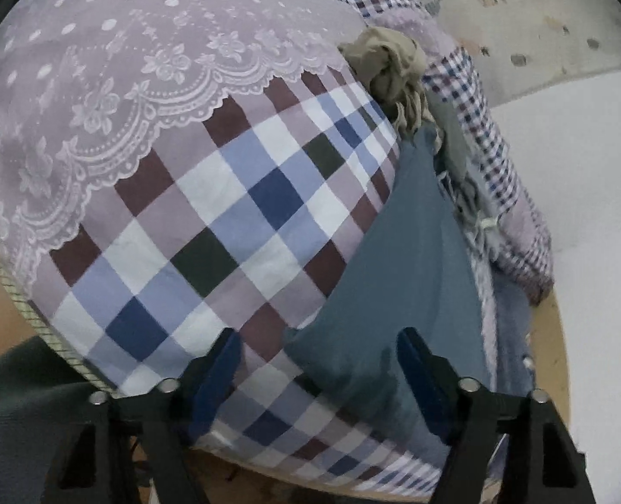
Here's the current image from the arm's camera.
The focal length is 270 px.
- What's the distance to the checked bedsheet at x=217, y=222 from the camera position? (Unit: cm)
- Around 12.1 cm.
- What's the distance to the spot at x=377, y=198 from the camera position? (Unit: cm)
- Around 19.0 cm.
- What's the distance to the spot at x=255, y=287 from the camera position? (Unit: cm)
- Around 13.4 cm.
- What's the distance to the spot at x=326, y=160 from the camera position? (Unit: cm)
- Around 16.2 cm.
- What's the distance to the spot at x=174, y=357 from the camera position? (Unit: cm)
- Around 11.4 cm.
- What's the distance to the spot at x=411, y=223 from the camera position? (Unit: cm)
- Around 20.6 cm.
